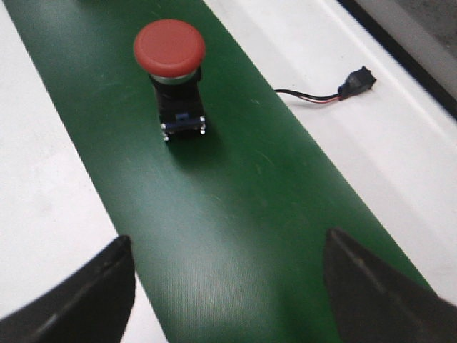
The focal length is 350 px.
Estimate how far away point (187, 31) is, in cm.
17.0
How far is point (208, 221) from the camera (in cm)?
22.1
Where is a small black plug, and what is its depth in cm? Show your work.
Position in the image: (360, 80)
Opposite edges: (338, 92), (371, 75)
Size in pixels = √((371 - 338)² + (92 - 75)²) = 37 px
Real size ≈ 3.8 cm
Depth = focal length · real size / size in pixels = 350 · 3.8 / 37 = 35.9 cm
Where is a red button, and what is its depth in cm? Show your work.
Position in the image: (168, 46)
Opposite edges: (134, 48), (204, 48)
Size in pixels = 204 - 134 = 70 px
Real size ≈ 3.3 cm
Depth = focal length · real size / size in pixels = 350 · 3.3 / 70 = 16.5 cm
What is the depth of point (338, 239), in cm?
10.7
